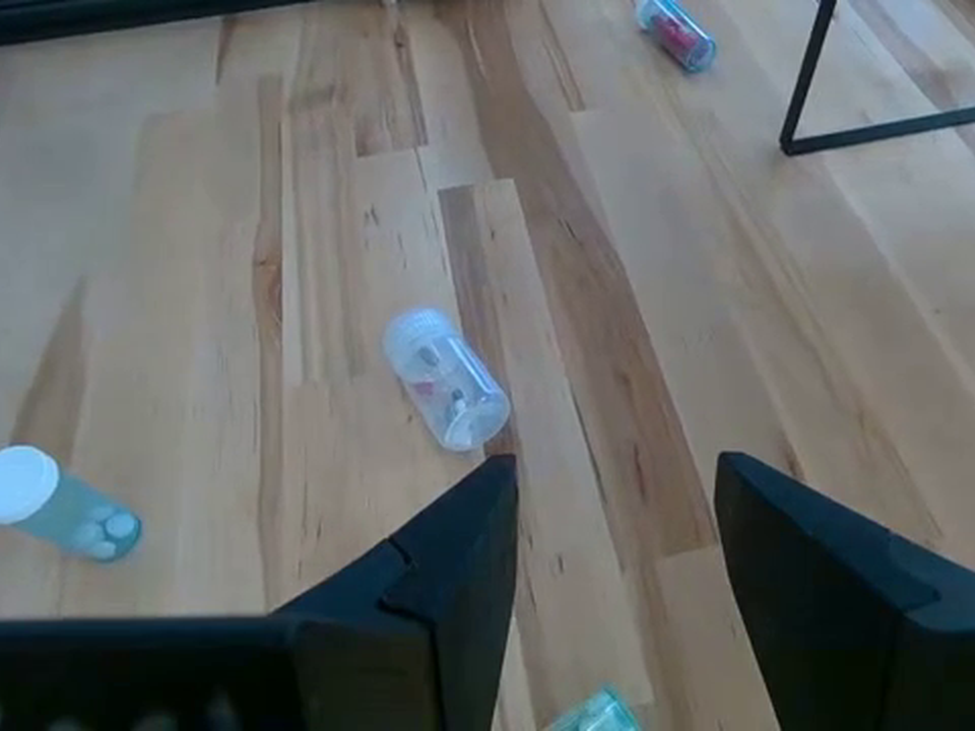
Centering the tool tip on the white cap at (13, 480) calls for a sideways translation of 8 inches left.
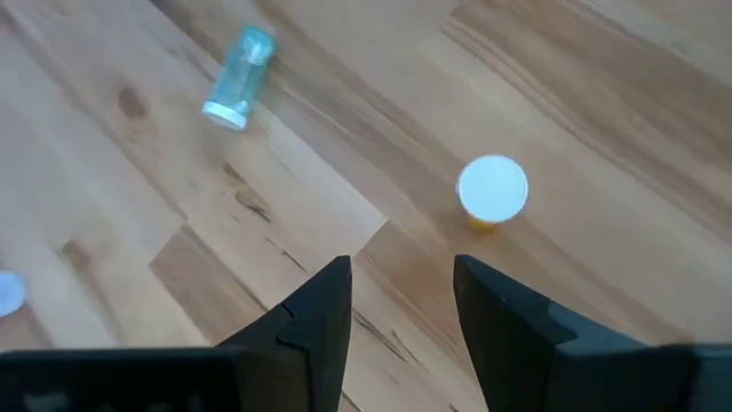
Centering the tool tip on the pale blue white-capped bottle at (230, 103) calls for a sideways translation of 4 inches left.
